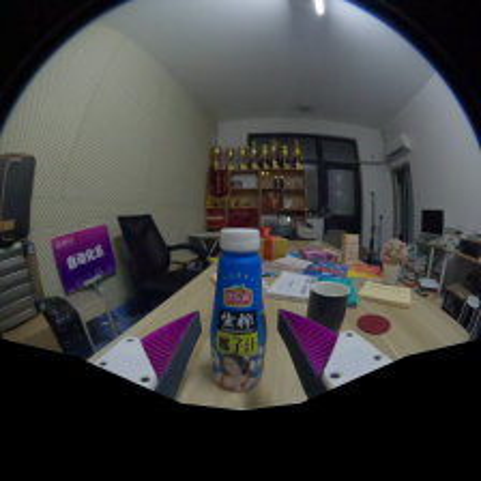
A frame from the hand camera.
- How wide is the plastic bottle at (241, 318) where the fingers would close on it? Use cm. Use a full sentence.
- The physical width of the plastic bottle at (241, 318) comes out to 5.2 cm.
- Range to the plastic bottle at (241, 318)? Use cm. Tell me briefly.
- The depth of the plastic bottle at (241, 318) is 17.8 cm.
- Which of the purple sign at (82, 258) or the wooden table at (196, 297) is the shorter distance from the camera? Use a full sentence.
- Of the purple sign at (82, 258) and the wooden table at (196, 297), the shallower in depth is the wooden table.
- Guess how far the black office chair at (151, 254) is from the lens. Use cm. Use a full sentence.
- From the lens, the black office chair at (151, 254) is about 140.9 cm away.
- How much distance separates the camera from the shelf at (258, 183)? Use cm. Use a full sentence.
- The estimated depth of the shelf at (258, 183) from the camera is 314.8 cm.
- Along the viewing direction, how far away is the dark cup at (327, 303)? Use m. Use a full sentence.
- From the lens, the dark cup at (327, 303) is about 0.286 m away.
